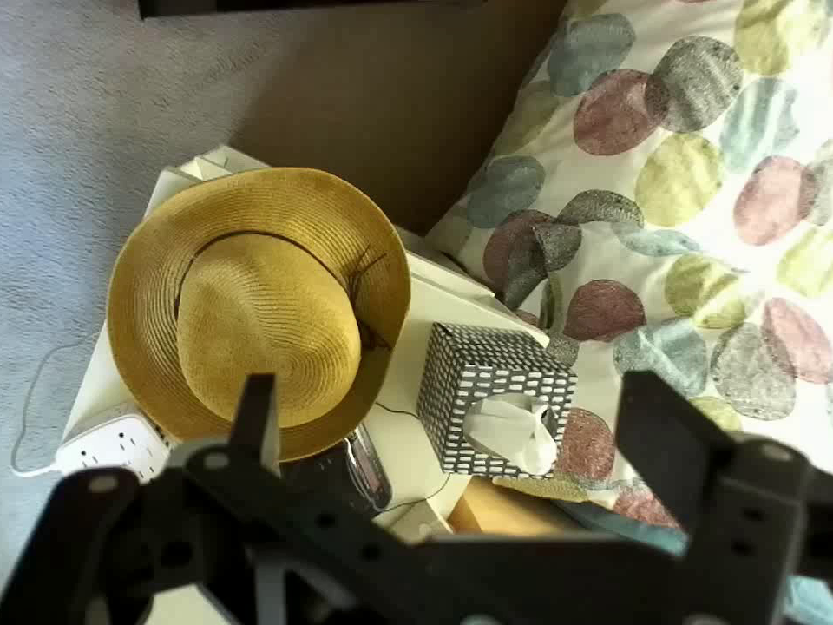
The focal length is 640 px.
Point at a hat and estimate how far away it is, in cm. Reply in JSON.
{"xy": [260, 285], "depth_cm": 56.4}
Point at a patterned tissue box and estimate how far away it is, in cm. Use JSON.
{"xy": [488, 361], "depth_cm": 58.9}
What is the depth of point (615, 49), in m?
0.966
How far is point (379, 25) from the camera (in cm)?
124.8
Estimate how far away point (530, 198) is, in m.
1.019
